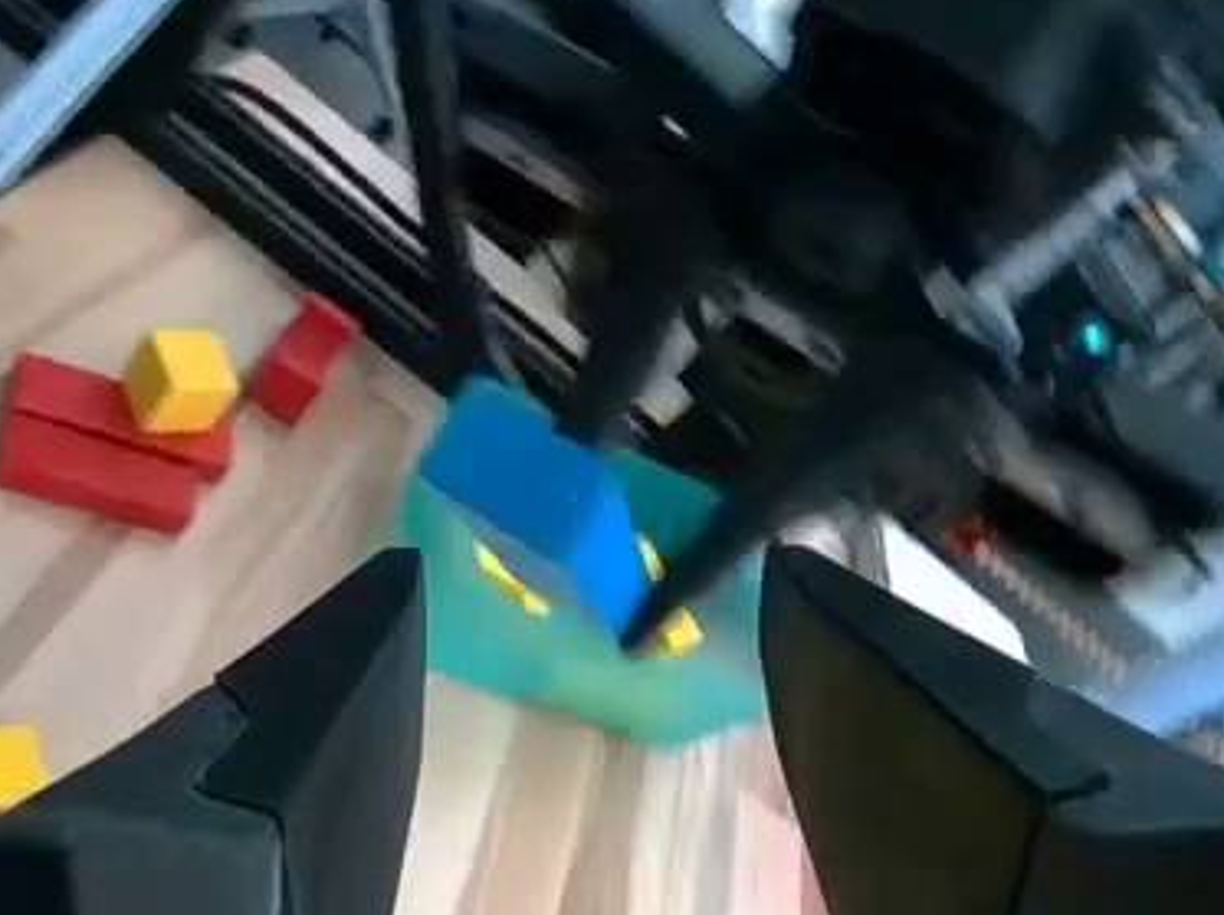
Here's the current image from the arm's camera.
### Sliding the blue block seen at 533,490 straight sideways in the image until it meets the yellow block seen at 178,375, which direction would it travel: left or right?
Left.

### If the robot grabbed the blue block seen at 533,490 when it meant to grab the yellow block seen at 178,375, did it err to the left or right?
Right.

